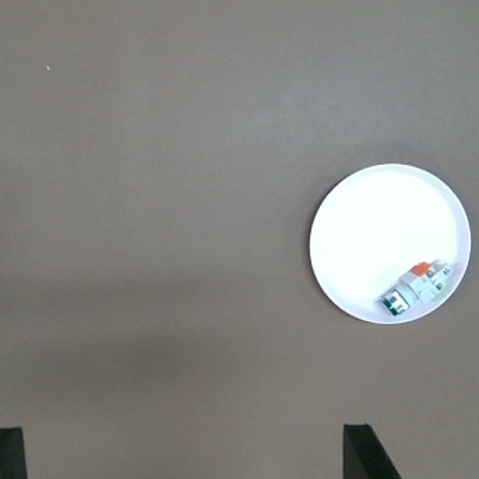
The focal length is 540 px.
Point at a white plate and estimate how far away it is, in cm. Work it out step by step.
Pixel: (391, 217)
Opposite edges: (310, 243), (469, 243)
Apparent size = 469 - 310 = 159 px
True size ~ 18.3 cm
Depth = focal length * true size / apparent size = 540 * 18.3 / 159 = 62.2 cm
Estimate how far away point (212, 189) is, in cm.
63.4
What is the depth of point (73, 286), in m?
0.65
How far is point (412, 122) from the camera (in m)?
0.62
